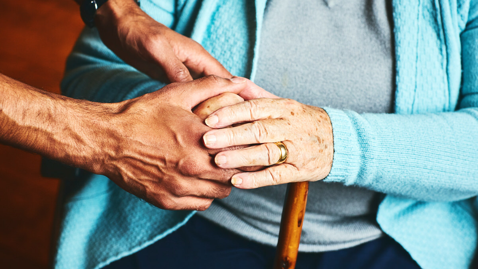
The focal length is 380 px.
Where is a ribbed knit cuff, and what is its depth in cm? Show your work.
Pixel: (343, 148)
Edge pixels: (340, 110), (346, 185)
Size in the image = sqrt((346 - 340)**2 + (185 - 110)**2) = 75 px
True size ~ 8.0 cm
Depth = focal length * true size / size in the image = 380 * 8.0 / 75 = 40.5 cm
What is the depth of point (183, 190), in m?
0.386
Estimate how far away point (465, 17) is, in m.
0.478
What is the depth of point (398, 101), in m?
0.472
